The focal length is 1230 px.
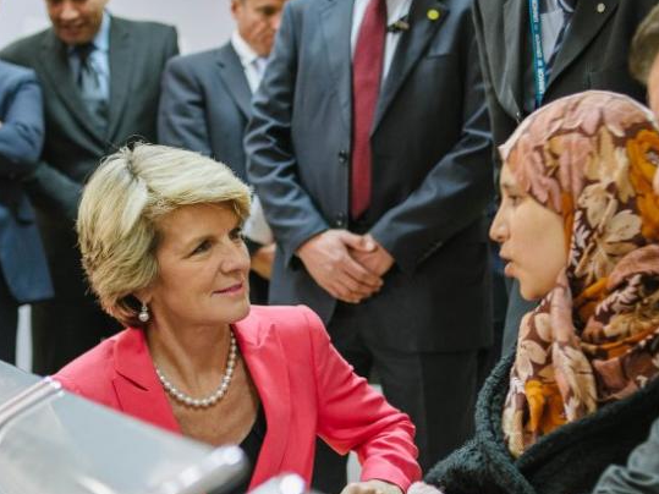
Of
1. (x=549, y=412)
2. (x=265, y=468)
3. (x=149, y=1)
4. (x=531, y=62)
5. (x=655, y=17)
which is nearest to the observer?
(x=655, y=17)

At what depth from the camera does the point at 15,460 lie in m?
1.17

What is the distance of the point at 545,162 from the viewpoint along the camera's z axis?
166 cm

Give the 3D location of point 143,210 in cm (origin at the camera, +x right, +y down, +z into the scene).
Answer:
(-31, -6, 203)

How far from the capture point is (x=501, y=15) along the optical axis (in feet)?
8.27

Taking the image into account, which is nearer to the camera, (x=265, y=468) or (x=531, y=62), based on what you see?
(x=265, y=468)

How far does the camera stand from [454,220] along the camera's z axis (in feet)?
9.13

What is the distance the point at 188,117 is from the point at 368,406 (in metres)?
1.64

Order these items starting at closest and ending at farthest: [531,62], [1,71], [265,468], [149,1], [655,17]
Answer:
[655,17], [265,468], [531,62], [1,71], [149,1]

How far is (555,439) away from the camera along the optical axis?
5.01 feet

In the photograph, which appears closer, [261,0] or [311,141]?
[311,141]

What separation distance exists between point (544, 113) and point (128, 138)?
2.03 meters

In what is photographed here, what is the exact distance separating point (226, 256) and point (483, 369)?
1211mm

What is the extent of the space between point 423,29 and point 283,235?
593 millimetres

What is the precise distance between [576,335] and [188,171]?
2.50 ft

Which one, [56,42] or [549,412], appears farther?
[56,42]

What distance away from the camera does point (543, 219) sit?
166cm

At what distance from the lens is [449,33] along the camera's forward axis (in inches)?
115

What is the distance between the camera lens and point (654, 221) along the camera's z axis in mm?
1571

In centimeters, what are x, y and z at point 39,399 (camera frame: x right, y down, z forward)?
(-30, 16, 124)

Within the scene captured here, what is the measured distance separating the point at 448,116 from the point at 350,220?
336 mm

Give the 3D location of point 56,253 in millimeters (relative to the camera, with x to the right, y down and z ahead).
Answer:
(-791, 19, 3532)

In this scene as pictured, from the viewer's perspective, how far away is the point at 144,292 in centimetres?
204
